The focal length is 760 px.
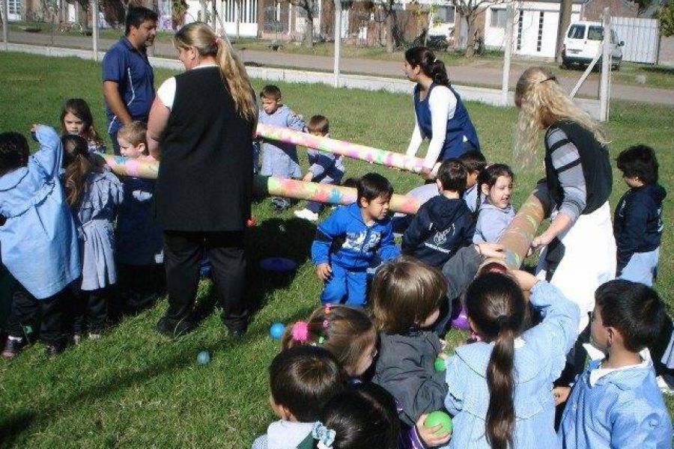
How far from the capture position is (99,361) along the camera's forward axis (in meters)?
4.94

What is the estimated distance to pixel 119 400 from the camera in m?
4.50

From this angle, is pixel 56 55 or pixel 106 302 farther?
pixel 56 55

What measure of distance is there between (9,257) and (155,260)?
137 cm

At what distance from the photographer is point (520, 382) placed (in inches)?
121

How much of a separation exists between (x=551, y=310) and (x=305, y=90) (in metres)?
17.3

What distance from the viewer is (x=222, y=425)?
14.0 feet

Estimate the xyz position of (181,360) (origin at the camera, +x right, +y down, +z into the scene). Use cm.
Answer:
(-102, 89, 499)

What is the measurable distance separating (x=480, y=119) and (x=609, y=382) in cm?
1365

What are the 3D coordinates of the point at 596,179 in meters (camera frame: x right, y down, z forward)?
(1.37, -0.24, 4.02)

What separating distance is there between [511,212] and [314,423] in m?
3.54

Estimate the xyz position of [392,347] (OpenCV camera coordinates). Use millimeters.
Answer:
(268, 591, 3641)

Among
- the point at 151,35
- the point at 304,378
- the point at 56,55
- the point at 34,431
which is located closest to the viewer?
the point at 304,378

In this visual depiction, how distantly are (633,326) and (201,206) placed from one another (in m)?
2.70

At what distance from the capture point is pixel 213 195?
15.6ft

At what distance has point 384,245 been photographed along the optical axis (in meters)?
5.75

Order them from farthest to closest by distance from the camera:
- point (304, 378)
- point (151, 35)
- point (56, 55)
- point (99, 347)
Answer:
1. point (56, 55)
2. point (151, 35)
3. point (99, 347)
4. point (304, 378)

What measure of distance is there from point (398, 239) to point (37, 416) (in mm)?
4194

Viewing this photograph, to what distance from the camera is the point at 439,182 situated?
17.9 feet

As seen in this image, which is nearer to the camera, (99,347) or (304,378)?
(304,378)

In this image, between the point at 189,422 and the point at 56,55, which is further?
the point at 56,55

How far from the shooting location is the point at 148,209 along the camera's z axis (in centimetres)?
582

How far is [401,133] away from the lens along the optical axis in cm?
1402
